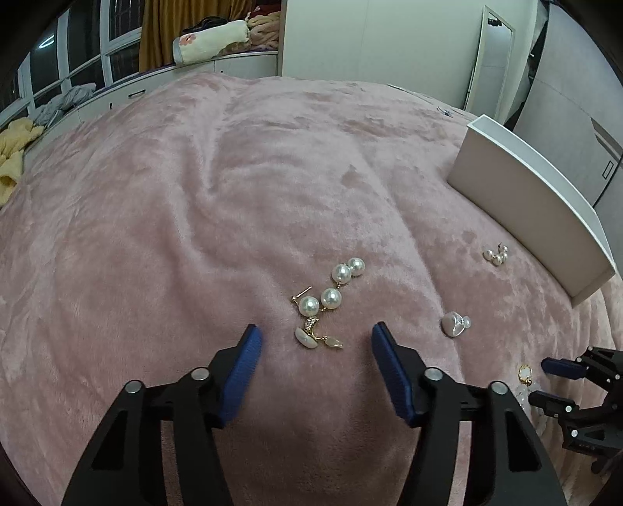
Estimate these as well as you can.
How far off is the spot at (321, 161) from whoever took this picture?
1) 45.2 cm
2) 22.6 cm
2)
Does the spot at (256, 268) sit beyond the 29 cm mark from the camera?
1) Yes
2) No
2)
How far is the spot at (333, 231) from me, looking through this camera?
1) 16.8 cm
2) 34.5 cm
1)
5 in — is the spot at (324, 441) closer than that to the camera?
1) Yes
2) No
1)
